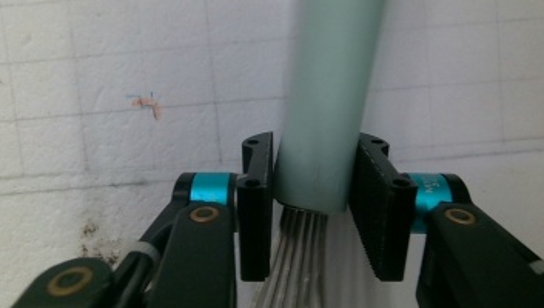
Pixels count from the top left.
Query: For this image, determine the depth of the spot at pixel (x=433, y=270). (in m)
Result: approx. 0.065m
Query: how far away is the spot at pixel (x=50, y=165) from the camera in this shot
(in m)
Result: approx. 0.119m
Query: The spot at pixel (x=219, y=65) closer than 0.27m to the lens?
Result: yes
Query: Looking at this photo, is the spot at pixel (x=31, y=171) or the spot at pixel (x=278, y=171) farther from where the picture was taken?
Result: the spot at pixel (x=31, y=171)
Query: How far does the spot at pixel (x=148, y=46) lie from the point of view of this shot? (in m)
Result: approx. 0.114m
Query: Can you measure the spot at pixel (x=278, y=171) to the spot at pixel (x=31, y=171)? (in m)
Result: approx. 0.091m
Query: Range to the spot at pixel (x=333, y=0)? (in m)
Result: approx. 0.084m
